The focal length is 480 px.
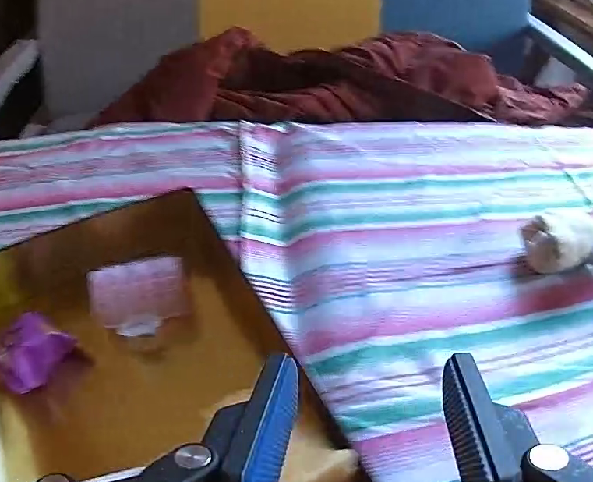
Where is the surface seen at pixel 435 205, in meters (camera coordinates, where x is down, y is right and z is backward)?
(-0.033, 0.127, -0.425)

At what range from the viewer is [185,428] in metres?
0.268

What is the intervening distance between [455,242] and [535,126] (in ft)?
0.982

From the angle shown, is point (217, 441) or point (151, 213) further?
point (151, 213)

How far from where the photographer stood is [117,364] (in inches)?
11.83

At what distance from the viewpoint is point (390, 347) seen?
1.008 ft

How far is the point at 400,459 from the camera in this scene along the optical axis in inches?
9.76

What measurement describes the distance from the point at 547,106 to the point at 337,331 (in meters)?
0.549

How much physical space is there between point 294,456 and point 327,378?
0.311 feet

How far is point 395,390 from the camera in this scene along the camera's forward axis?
283 mm

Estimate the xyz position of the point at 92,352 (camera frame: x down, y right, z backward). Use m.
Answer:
(0.076, -0.144, -0.307)

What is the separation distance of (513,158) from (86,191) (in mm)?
454

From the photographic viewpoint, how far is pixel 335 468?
0.194 meters

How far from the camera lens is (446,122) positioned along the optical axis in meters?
0.594

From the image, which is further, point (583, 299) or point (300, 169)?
point (300, 169)

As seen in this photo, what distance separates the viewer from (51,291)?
0.345m

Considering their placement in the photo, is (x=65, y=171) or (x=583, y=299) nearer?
(x=583, y=299)
